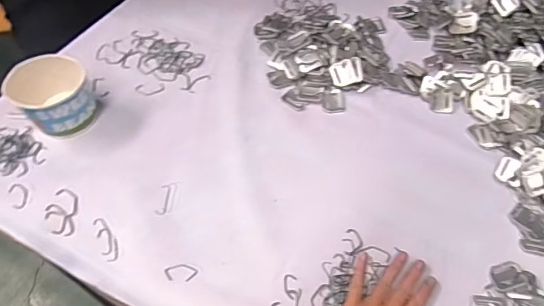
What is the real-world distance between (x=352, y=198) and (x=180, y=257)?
0.225m

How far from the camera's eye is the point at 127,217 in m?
0.582

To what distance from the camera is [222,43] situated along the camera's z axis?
74.5 cm

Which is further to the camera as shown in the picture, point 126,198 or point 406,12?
point 406,12

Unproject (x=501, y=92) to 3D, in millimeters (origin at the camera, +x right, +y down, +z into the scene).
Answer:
(349, -92, 624)

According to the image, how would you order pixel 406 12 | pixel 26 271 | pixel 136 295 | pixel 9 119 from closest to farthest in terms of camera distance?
1. pixel 136 295
2. pixel 9 119
3. pixel 406 12
4. pixel 26 271

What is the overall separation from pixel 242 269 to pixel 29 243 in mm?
244

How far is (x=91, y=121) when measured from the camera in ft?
2.206

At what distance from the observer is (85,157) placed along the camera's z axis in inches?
25.02

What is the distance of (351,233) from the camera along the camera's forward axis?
0.550 meters

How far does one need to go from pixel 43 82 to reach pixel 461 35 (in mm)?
636

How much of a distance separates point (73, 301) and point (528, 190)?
3.981 feet

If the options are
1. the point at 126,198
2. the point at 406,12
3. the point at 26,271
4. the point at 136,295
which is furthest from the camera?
the point at 26,271

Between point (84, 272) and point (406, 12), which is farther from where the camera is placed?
point (406, 12)

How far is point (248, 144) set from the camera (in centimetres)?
63.4

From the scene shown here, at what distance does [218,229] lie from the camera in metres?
0.560

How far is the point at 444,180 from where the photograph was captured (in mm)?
581

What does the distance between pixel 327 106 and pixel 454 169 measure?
8.24 inches

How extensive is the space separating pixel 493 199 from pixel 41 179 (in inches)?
23.44

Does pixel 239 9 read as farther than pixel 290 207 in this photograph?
Yes

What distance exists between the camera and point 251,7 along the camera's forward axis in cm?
79.2

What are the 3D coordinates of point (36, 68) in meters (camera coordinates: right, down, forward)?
(-0.294, -0.108, 0.611)

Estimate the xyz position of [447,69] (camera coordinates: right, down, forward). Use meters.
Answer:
(0.279, -0.132, 0.663)
